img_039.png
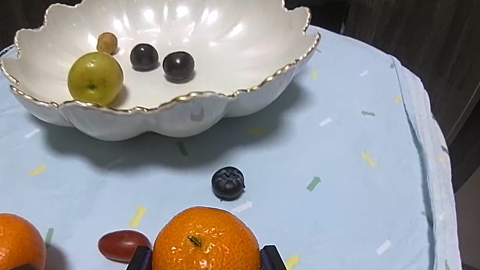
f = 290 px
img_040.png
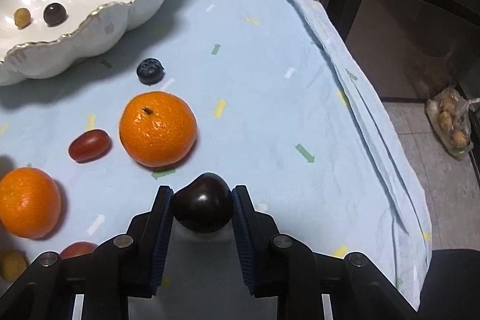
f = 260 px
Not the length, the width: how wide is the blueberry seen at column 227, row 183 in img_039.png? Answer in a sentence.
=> The real width of the blueberry seen at column 227, row 183 in img_039.png is roughly 2 cm.
